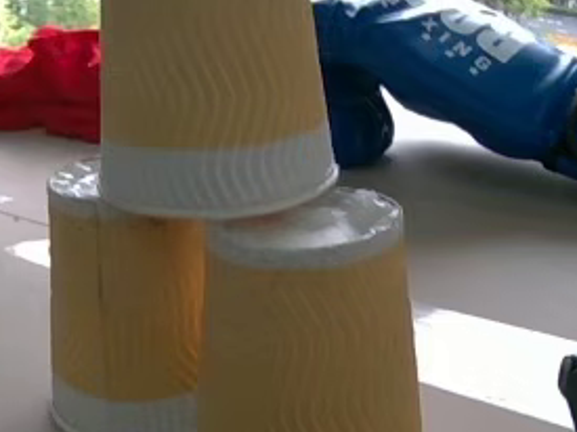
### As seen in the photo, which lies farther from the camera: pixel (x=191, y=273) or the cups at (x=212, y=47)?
pixel (x=191, y=273)

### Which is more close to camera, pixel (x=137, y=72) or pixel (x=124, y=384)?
pixel (x=137, y=72)

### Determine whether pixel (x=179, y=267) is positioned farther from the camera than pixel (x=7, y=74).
no

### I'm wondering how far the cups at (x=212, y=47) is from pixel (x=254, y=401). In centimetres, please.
9.1 cm

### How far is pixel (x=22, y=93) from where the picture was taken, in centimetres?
66.7 cm

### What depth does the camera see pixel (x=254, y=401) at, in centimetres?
21.4 cm

